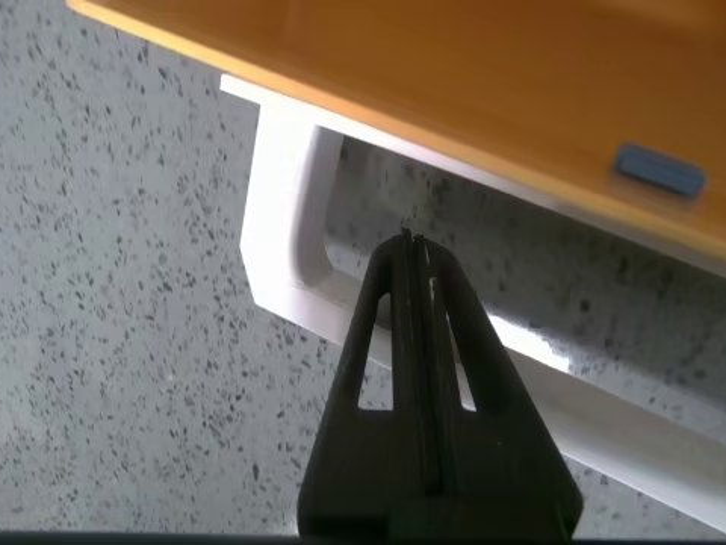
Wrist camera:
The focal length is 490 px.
**quick check: the surface at column 118, row 196 or the white handle at column 283, row 227 closer to cam?
[A] the white handle at column 283, row 227 [B] the surface at column 118, row 196**
[A]

**quick check: the surface at column 44, row 103 or the surface at column 418, row 318 closer to cam?
[A] the surface at column 418, row 318 [B] the surface at column 44, row 103**
[A]

**quick check: the surface at column 129, row 317 or the surface at column 564, row 380 closer to cam?
[A] the surface at column 129, row 317 [B] the surface at column 564, row 380**
[B]

**quick check: the surface at column 207, row 84 or the surface at column 669, row 326 closer to cam?
[A] the surface at column 669, row 326 [B] the surface at column 207, row 84**
[A]

**Next, the distance between the surface at column 207, row 84 and the white handle at column 283, row 227.
[A] 0.04 meters [B] 0.05 meters**
[B]

**how far is it the surface at column 669, row 326 to the surface at column 44, row 103
[A] 0.22 meters [B] 0.37 meters**
[A]

**Now find how far the surface at column 129, row 317 is from the surface at column 118, row 196.
[A] 0.05 meters [B] 0.09 meters**
[A]

